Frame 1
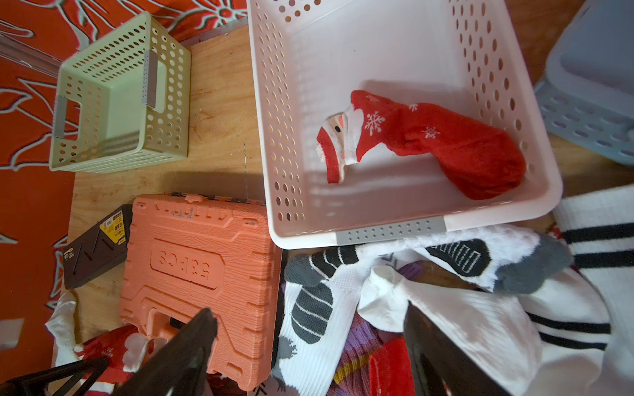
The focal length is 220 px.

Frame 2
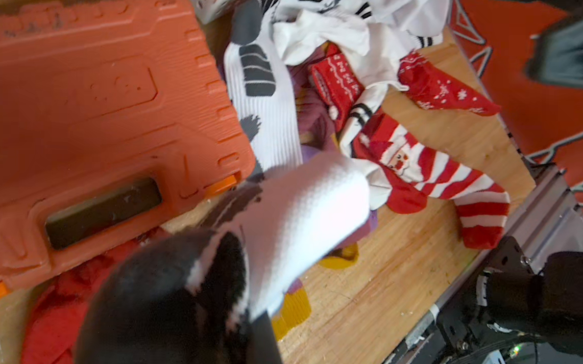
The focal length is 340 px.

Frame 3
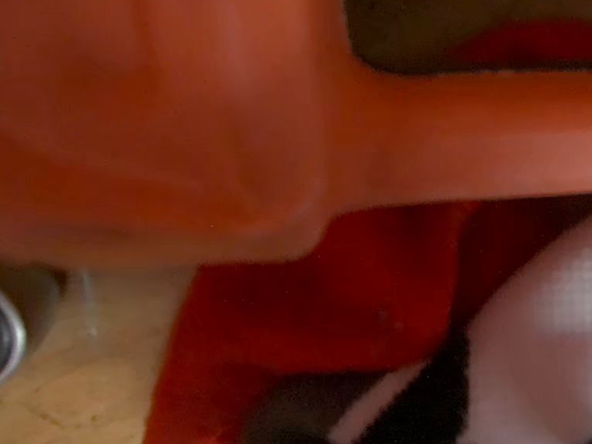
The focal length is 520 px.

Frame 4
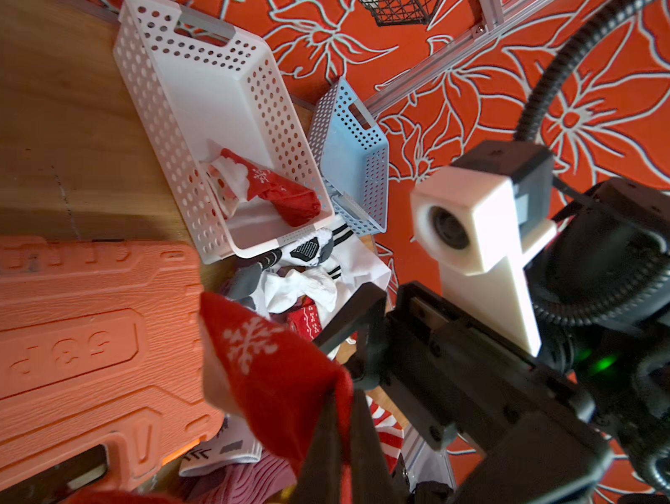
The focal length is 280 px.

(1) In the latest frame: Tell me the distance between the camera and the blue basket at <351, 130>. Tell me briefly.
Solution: Somewhere near 72.7 centimetres.
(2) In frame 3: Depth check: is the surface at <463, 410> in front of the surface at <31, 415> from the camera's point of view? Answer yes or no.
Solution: yes
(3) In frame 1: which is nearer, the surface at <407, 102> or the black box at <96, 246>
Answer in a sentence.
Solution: The surface at <407, 102> is in front.
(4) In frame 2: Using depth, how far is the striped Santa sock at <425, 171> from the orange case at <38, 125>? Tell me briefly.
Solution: roughly 41.8 centimetres
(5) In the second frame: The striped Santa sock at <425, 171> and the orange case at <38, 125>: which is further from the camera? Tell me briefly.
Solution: Looks like the striped Santa sock.
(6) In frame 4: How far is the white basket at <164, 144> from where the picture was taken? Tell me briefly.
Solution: Close to 33.4 centimetres.
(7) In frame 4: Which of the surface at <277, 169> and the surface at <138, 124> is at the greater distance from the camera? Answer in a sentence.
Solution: The surface at <277, 169> is further away.
